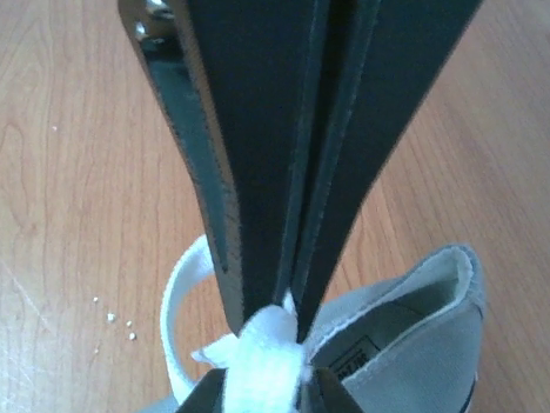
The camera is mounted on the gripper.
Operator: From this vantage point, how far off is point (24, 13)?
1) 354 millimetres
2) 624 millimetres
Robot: 1) 354 millimetres
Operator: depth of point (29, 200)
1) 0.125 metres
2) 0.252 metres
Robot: 2) 0.252 metres
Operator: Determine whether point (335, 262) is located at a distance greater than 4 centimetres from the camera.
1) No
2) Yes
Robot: 2) Yes
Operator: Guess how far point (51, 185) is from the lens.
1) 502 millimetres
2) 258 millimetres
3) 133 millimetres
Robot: 2) 258 millimetres
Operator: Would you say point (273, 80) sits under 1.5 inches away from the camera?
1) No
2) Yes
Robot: 1) No
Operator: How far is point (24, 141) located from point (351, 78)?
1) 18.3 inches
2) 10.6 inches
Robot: 2) 10.6 inches
